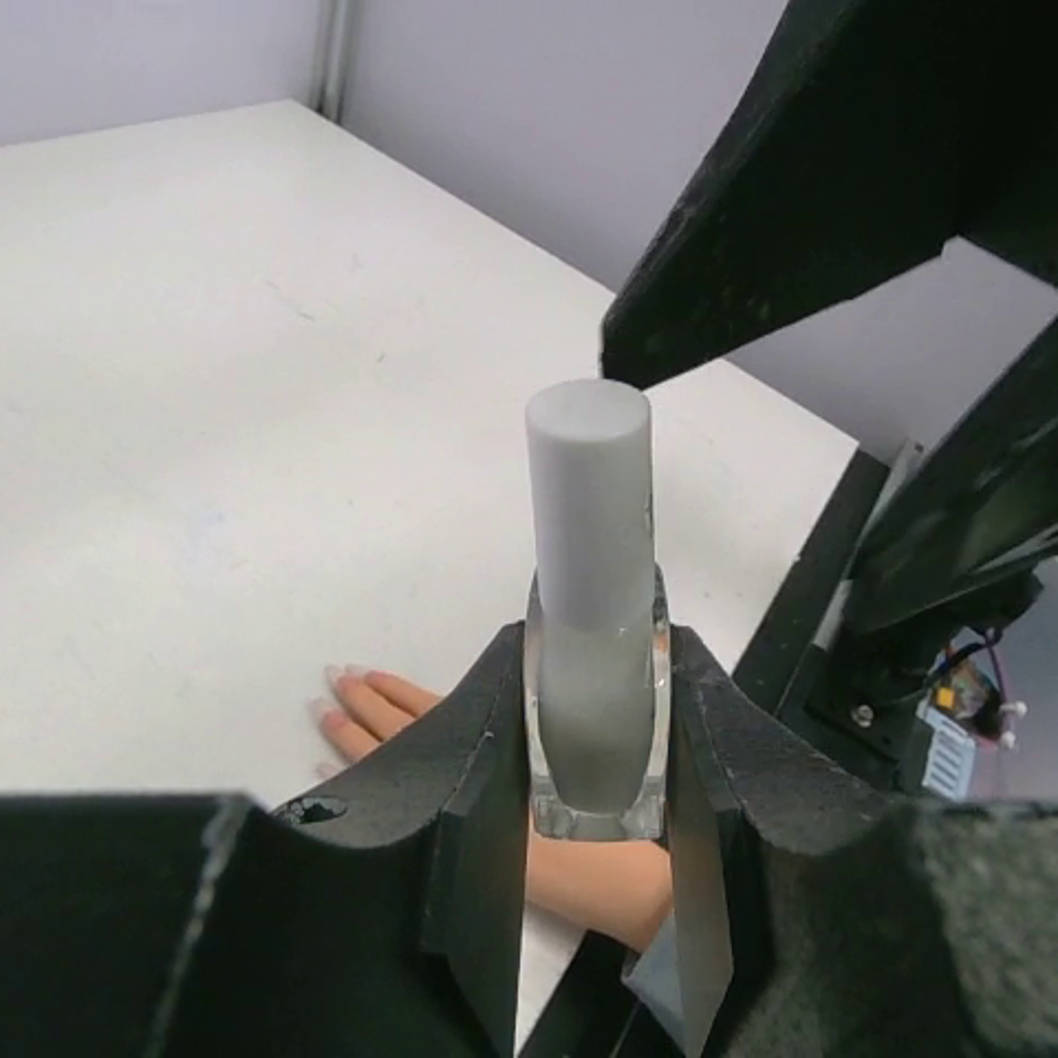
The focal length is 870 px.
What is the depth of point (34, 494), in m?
0.467
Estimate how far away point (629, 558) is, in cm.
11.1
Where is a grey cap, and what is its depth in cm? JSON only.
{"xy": [589, 497], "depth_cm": 10.4}
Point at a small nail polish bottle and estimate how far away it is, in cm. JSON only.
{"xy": [600, 739], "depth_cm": 12.2}
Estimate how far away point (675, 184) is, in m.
0.820
